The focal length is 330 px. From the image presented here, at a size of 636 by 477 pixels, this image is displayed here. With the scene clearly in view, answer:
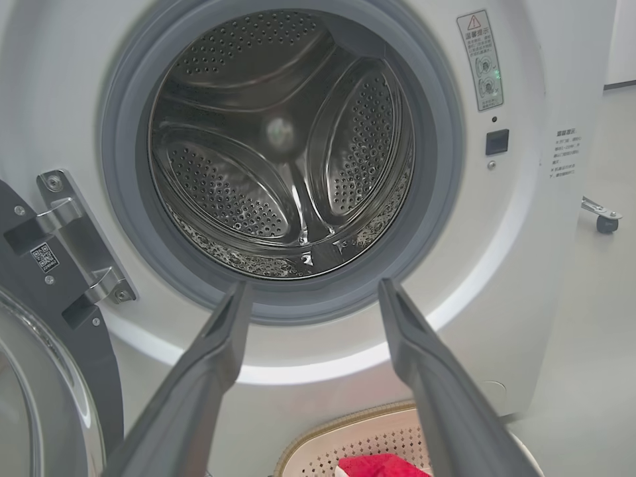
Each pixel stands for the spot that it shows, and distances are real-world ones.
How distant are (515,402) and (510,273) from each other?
22.6cm

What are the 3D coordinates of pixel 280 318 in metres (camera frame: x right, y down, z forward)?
(-0.040, 0.086, 0.348)

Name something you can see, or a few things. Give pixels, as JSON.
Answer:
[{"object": "drum", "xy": [283, 139]}]

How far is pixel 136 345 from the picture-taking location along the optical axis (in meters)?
0.325

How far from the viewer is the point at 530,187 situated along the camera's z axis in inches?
11.63

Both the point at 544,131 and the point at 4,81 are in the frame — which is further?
the point at 544,131

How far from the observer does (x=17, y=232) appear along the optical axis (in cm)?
20.2

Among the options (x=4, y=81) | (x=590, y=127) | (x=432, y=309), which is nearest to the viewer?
(x=4, y=81)

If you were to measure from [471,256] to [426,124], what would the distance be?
0.150 meters

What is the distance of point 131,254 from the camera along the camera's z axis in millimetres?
292

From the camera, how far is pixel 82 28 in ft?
0.631

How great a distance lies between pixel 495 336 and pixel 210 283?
322 millimetres

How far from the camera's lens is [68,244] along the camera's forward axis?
10.17 inches

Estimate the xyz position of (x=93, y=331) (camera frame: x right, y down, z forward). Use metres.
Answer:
(-0.177, 0.074, 0.250)

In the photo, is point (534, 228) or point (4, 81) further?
point (534, 228)

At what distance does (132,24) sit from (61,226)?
15.6 cm

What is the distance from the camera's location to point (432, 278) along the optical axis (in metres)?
0.349

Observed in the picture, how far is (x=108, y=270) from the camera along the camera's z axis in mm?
278
